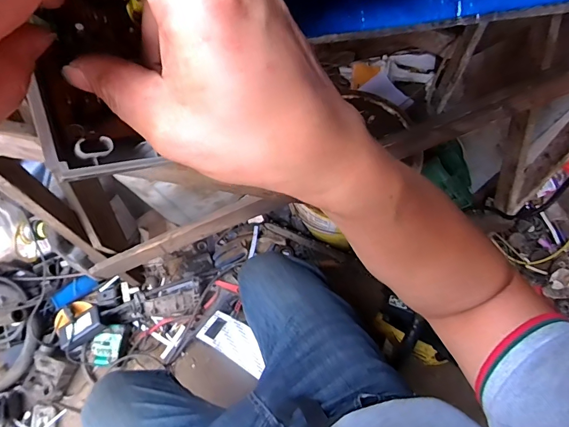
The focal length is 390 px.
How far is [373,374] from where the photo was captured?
60.1 centimetres

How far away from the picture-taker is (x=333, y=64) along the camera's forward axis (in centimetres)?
121.1

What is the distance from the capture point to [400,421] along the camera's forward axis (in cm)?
43.4

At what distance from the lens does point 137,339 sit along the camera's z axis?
943 mm

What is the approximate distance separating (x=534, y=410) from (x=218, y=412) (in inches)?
20.74

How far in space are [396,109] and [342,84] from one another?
1.498ft

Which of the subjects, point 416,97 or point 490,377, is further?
point 416,97

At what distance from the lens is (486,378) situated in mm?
271

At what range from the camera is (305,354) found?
2.044 ft

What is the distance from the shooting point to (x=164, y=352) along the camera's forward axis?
0.933 metres

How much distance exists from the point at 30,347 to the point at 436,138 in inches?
37.62

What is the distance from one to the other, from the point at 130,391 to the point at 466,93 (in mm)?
981

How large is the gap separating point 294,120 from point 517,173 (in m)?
0.766

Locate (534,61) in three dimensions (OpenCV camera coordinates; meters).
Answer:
(0.427, -0.260, 0.644)

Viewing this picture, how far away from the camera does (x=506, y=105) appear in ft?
1.553

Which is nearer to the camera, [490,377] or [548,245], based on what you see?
[490,377]

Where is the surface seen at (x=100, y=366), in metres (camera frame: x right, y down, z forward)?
(-0.428, 0.358, 0.917)

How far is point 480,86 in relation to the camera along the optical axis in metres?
0.901

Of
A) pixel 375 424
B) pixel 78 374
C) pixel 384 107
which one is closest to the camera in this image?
pixel 375 424

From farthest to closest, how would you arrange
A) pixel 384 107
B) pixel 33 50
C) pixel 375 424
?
1. pixel 384 107
2. pixel 375 424
3. pixel 33 50

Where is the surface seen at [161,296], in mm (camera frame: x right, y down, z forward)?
(-302, 203, 959)

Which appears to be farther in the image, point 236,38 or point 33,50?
point 33,50

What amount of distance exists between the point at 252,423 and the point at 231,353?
0.358 metres
